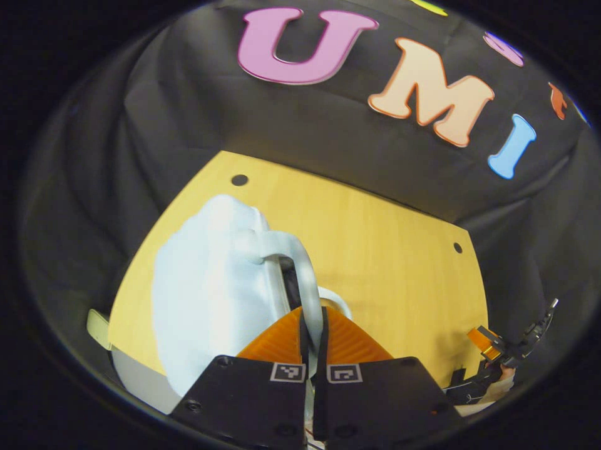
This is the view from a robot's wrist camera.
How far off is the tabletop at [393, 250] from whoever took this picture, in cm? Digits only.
53.3
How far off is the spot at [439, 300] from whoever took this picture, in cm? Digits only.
44.6
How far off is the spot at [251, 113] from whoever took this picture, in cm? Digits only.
48.5
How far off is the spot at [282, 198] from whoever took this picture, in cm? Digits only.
57.4
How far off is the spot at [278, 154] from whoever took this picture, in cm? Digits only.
62.0
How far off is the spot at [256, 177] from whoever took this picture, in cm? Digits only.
60.9
